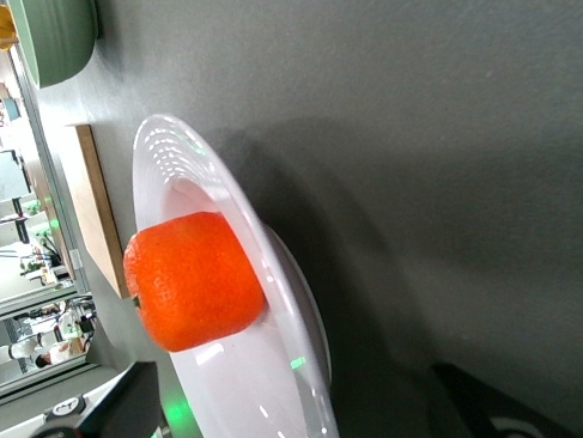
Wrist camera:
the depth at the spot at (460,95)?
about 11.0cm
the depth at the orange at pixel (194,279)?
about 19.4cm
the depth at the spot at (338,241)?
about 17.1cm
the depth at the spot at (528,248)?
about 10.5cm
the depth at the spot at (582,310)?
about 9.7cm
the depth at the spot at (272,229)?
about 20.9cm
